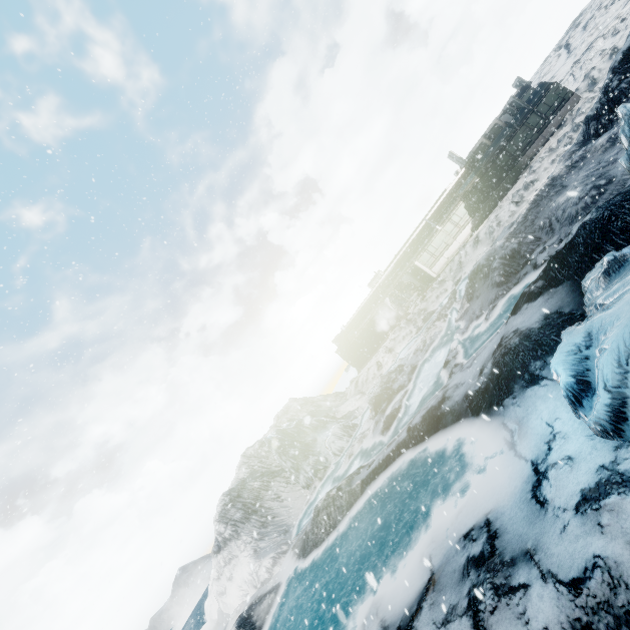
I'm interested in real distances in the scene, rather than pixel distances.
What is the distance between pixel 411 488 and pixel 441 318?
13.9 m

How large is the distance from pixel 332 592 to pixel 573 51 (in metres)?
57.6

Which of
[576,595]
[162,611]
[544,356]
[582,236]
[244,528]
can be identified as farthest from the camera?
[162,611]

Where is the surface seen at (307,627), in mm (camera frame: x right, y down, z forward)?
(-232, 11529, 11815)

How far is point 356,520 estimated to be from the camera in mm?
14195

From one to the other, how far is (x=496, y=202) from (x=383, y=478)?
90.9 ft

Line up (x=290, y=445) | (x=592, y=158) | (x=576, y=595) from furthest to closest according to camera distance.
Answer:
(x=290, y=445)
(x=592, y=158)
(x=576, y=595)

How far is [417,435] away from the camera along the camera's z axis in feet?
44.2

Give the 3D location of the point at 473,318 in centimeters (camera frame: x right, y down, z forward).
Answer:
(869, 16, 1746)

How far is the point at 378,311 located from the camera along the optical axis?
3642 centimetres

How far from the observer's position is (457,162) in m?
37.5

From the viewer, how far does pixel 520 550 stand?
5832 mm

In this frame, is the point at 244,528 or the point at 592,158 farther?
the point at 244,528

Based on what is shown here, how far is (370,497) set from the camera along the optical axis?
14.3m

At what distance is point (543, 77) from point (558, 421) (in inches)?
2199

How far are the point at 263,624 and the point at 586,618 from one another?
1603 centimetres

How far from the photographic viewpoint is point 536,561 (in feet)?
17.6

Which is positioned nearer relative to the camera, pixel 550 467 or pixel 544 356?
pixel 550 467

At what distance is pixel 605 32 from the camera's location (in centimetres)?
3179

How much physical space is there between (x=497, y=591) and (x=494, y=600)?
0.49 ft

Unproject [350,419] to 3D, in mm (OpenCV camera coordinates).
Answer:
(3238, 9422, 28982)

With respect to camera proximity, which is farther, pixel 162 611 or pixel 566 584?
pixel 162 611

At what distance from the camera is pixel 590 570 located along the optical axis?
4.52 m
